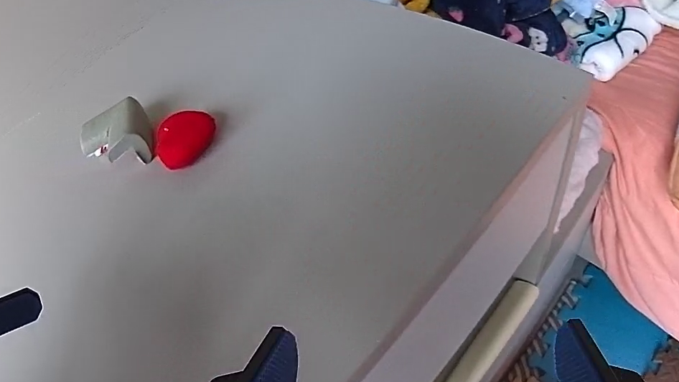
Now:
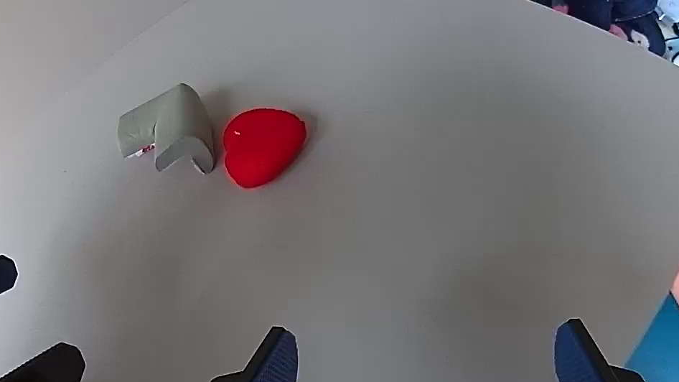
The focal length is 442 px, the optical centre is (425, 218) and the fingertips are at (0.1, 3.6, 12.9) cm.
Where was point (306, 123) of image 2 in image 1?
[216, 119]
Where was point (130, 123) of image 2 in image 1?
[90, 129]
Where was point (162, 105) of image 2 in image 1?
[114, 113]
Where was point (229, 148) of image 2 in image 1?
[160, 140]
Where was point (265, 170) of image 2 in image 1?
[186, 155]
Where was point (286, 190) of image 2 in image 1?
[207, 175]
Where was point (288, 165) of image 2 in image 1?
[204, 151]
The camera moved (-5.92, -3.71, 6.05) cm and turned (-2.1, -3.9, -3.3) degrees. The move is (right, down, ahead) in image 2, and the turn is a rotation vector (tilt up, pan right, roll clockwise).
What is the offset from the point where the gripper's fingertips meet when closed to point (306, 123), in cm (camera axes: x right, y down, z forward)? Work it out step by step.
Same point in image 1: (216, 119)
Lens distortion: too large to triangulate
Estimated depth ≈ 24.5 cm
Right of the camera ≈ -6.9 cm
Down from the camera ≈ -5.5 cm
Offset = (right, down, depth) - fingertips = (-6.9, -5.5, 24.5) - (0.1, 3.6, 12.9) = (-7.0, -9.1, 11.6) cm
Would the fingertips close on that exact spot? no
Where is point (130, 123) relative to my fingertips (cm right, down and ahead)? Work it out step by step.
Same point in image 1: (90, 129)
Lens distortion: too large to triangulate
Estimated depth ≈ 22.3 cm
Right of the camera ≈ -18.2 cm
Down from the camera ≈ -5.8 cm
Offset = (right, down, depth) - fingertips = (-18.2, -5.8, 22.3) - (0.1, 3.6, 12.9) = (-18.3, -9.4, 9.4) cm
Would the fingertips close on that exact spot? no
